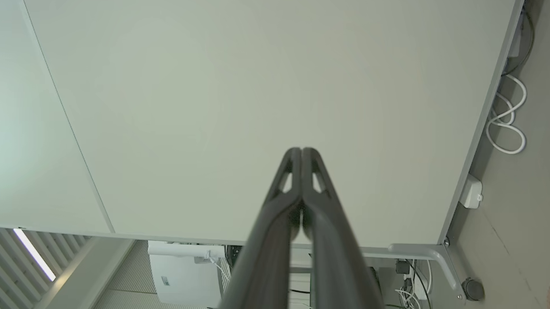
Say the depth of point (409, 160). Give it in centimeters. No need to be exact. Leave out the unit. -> 78
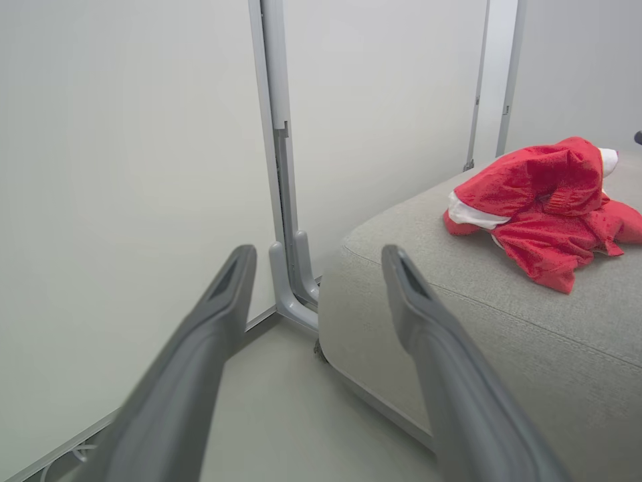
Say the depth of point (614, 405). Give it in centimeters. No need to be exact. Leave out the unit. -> 28
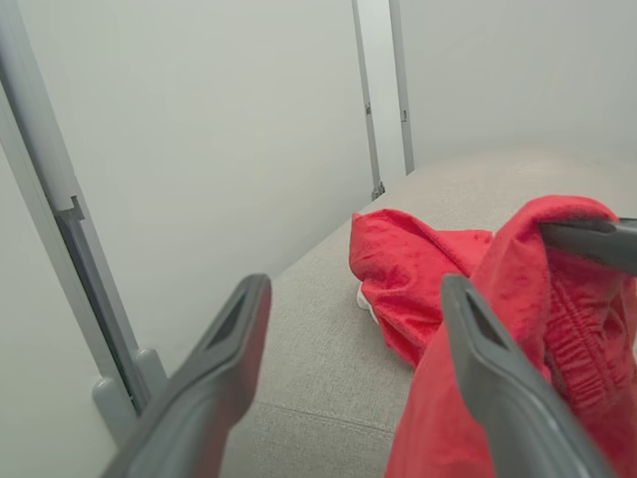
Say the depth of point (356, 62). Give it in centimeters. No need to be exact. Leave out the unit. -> 138
